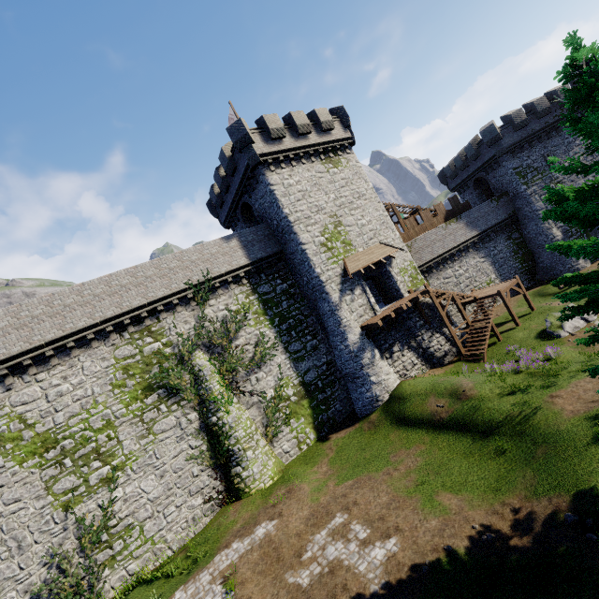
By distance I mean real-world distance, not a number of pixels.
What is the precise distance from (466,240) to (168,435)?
31199 mm

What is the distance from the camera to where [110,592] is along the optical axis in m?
15.2

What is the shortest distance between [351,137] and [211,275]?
57.0 feet

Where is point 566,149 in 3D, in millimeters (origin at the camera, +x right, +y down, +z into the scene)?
(27184, -15282, 30469)

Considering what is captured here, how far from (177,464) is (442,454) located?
14713 millimetres

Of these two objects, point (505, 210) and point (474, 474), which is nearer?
point (474, 474)

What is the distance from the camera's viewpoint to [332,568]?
36.8 feet

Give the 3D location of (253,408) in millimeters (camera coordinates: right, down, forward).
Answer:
(-3147, 7406, 20344)

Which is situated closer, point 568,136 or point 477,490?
point 477,490

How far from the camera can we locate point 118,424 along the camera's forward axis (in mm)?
17047

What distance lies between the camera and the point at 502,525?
9.80 meters

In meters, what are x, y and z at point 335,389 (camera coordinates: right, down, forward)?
(2.80, 7.02, 23.27)

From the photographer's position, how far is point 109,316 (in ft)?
58.1

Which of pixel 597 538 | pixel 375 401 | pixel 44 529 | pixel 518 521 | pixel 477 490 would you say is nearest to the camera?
pixel 597 538

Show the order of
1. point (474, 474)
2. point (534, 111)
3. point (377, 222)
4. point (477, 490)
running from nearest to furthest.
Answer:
point (477, 490)
point (474, 474)
point (377, 222)
point (534, 111)

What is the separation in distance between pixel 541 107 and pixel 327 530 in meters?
40.5

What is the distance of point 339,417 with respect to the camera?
22.8 metres

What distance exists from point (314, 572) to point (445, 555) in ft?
16.2

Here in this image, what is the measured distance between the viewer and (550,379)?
47.7 ft

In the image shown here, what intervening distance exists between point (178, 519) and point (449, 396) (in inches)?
670

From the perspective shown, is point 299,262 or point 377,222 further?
point 377,222

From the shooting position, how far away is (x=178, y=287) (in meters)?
19.8

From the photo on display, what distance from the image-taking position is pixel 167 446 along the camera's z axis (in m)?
17.7
